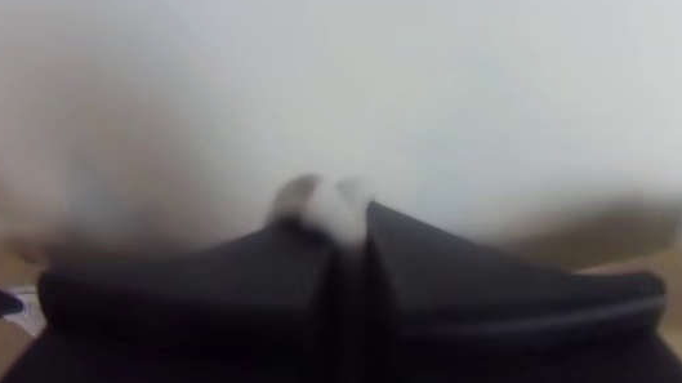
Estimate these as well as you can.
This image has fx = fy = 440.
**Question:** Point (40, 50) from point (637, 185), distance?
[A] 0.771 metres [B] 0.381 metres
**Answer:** [A]

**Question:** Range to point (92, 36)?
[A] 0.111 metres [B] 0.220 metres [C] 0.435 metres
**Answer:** [C]

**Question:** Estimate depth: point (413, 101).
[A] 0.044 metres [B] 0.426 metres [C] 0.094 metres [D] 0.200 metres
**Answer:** [B]

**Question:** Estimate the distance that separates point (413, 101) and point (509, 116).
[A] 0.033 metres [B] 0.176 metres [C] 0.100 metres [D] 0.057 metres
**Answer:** [C]

